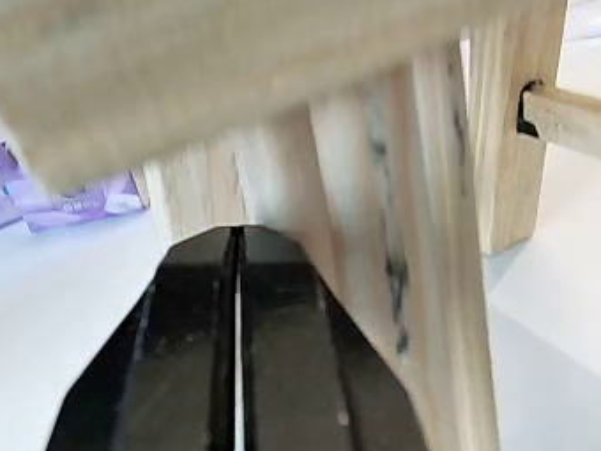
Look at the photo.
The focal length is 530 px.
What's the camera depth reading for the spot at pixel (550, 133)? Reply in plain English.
About 243 millimetres.

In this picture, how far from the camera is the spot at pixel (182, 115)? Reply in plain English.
About 71 millimetres from the camera.

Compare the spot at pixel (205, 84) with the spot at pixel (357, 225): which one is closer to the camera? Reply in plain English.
The spot at pixel (205, 84), I think.

